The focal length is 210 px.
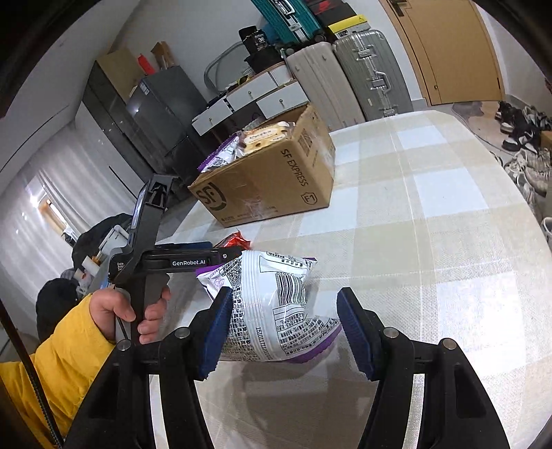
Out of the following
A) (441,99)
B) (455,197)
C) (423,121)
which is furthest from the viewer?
(441,99)

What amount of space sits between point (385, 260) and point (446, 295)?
6.9 cm

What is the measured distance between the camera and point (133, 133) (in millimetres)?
2126

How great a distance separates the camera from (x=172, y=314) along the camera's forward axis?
301mm

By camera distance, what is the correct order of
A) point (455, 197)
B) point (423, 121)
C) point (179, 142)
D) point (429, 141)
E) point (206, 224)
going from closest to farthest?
point (455, 197) → point (429, 141) → point (423, 121) → point (206, 224) → point (179, 142)

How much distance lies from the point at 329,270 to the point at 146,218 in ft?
0.636

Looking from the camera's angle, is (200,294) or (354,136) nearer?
(200,294)

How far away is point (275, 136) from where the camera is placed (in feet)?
0.877

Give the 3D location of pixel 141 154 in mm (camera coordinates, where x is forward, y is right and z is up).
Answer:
(2391, -2106, 1236)

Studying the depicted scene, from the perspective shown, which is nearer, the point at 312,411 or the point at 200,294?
the point at 312,411

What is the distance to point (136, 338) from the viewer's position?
0.593 ft

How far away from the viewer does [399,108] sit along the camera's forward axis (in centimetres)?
115.9

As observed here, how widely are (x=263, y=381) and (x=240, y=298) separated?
10.4 centimetres

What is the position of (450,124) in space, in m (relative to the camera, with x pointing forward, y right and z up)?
(0.273, 0.323, 0.226)

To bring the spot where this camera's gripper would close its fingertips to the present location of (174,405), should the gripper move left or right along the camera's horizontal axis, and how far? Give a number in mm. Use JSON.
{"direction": "left", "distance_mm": 33}

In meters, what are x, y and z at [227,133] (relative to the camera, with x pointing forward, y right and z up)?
(2.029, -0.632, 1.141)

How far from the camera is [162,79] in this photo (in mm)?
1636

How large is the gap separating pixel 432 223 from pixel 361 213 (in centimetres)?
8.9

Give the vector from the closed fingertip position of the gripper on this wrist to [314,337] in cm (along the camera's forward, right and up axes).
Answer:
(-1.2, 1.6, -2.2)

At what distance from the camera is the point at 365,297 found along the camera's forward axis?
172 millimetres

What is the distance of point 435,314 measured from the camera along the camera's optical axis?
0.127 meters

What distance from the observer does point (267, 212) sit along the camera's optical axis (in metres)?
0.325

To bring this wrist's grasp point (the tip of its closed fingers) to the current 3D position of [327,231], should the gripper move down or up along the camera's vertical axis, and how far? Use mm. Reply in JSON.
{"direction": "up", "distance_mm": 46}

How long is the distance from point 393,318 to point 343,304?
0.252 ft

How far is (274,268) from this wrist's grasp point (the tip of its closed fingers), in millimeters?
20

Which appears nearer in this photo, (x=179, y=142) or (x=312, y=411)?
(x=312, y=411)

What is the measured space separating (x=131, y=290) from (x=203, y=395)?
14.0 cm
